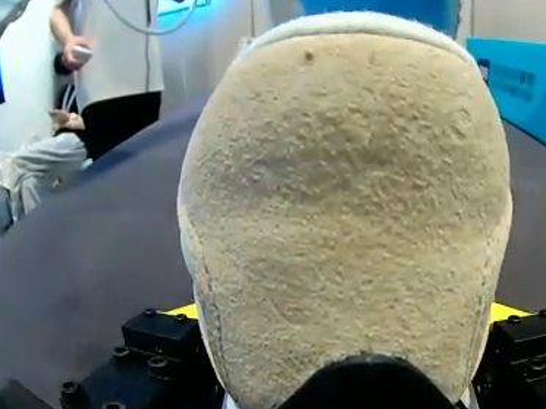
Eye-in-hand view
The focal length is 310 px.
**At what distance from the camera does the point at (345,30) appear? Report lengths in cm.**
5.0 cm

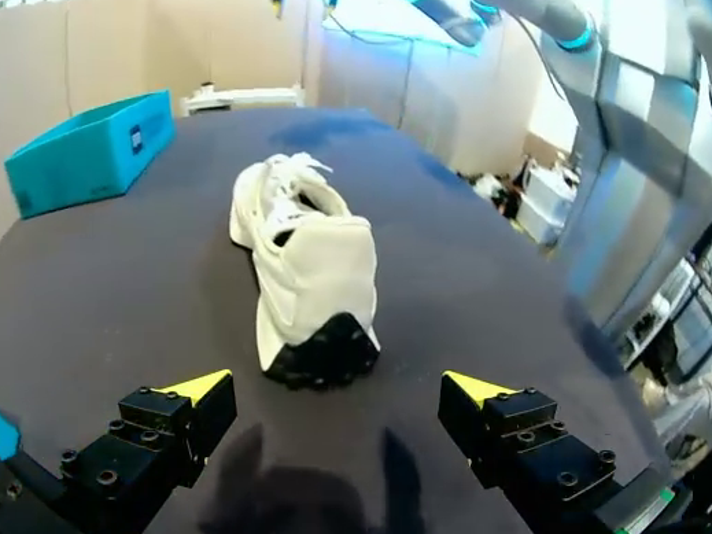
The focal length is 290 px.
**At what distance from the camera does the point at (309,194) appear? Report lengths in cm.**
23.8 cm

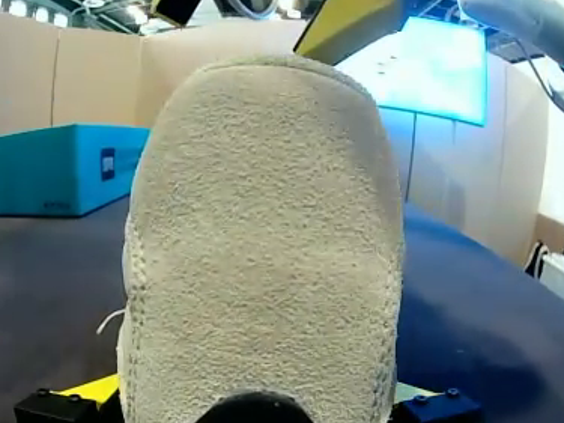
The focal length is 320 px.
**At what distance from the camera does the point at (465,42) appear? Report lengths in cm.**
158.6 cm

